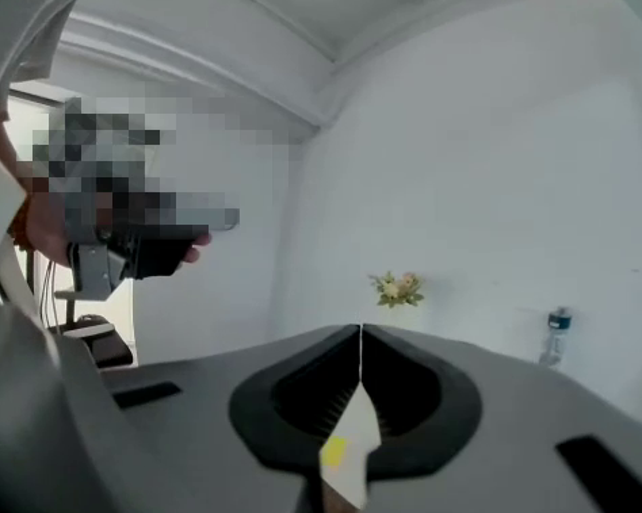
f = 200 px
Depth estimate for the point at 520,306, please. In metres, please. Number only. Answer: 0.453
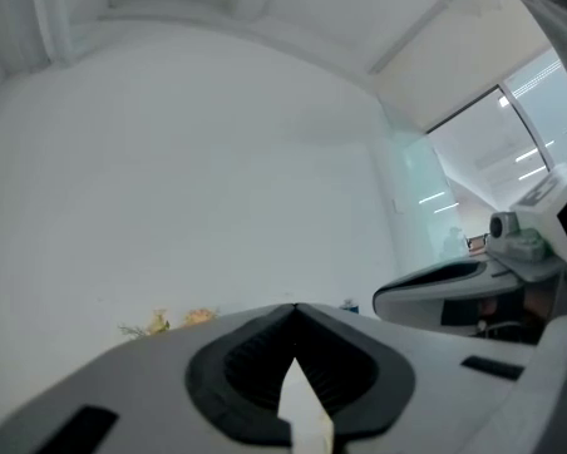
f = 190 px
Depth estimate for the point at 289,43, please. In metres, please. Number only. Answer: 1.172
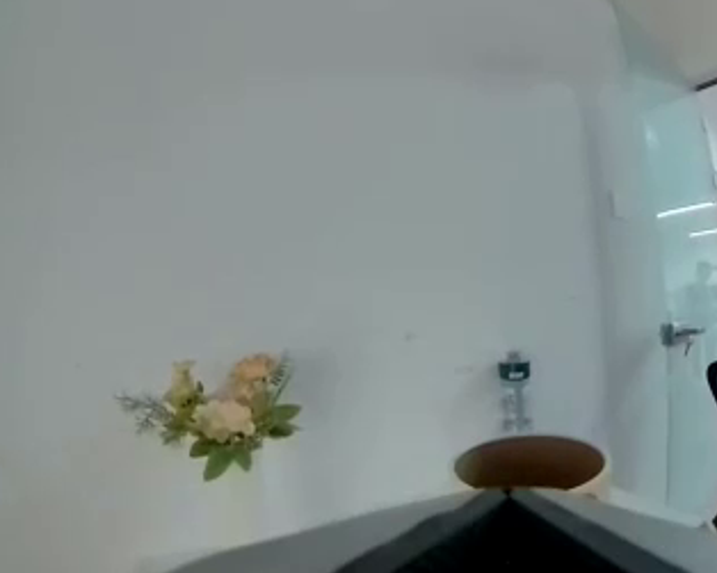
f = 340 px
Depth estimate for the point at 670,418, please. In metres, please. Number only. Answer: 0.709
